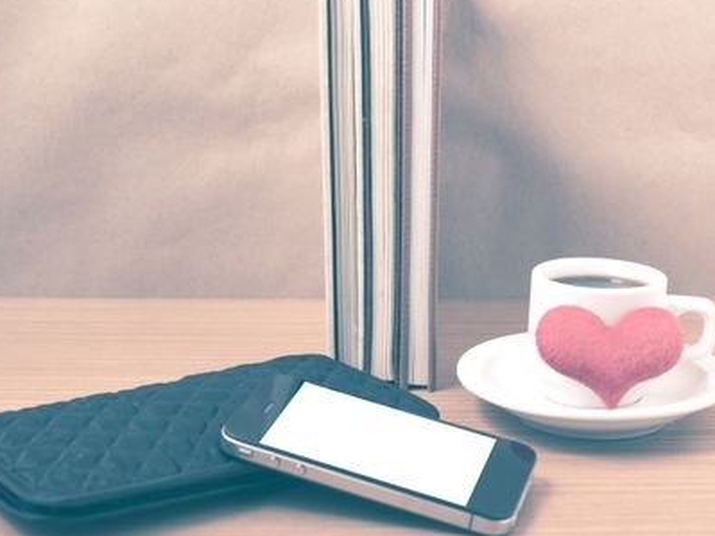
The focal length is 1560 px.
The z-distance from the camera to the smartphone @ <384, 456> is 60.6 cm.
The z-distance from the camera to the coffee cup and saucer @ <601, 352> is 64.9 cm.
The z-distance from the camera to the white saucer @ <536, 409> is 64.3 cm.
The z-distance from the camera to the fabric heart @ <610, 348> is 64.9 cm.
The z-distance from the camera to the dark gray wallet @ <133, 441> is 61.5 cm.
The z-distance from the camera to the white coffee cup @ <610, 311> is 66.0 cm.
